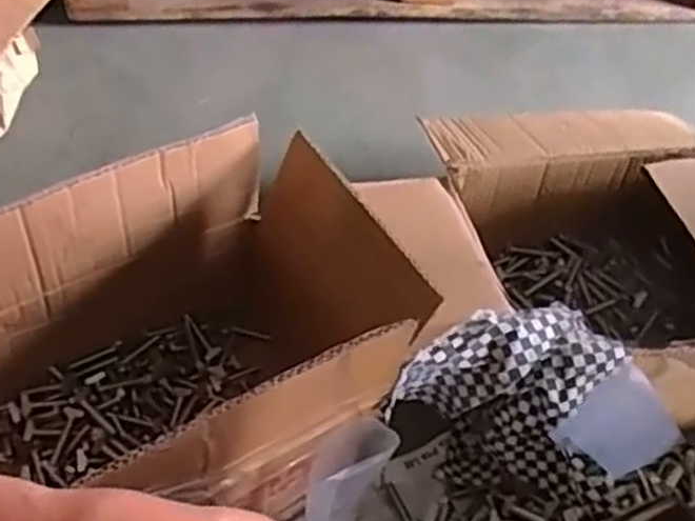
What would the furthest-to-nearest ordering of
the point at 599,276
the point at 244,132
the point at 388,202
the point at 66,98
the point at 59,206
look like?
the point at 66,98 > the point at 599,276 > the point at 388,202 > the point at 244,132 > the point at 59,206

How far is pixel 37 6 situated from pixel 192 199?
488mm

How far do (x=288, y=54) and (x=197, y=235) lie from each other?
0.55 metres

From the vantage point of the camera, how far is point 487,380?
0.65 meters

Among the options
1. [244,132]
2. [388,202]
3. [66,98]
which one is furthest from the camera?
[66,98]

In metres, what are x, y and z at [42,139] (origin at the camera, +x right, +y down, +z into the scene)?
(-0.412, -0.164, 1.049)

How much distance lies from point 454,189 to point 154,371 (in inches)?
13.75

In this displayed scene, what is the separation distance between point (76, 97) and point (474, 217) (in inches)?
22.79

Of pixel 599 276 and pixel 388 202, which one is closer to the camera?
pixel 388 202

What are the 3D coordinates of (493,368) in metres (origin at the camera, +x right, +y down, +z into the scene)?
(0.117, 0.088, 0.643)

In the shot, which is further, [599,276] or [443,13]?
[443,13]

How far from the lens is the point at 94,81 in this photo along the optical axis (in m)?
1.09

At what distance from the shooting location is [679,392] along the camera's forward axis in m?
0.79

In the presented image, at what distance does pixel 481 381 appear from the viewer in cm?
65.9

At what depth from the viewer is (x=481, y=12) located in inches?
50.70

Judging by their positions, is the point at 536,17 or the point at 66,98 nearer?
the point at 66,98

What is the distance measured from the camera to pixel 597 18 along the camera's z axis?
1.35m

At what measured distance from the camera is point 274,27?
1.24 metres

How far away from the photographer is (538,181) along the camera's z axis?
0.87m

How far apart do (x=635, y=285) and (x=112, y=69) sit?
74.1 cm

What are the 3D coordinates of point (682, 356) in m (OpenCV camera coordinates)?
(0.285, 0.082, 0.689)

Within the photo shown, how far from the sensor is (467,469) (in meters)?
0.77

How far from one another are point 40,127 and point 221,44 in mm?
325
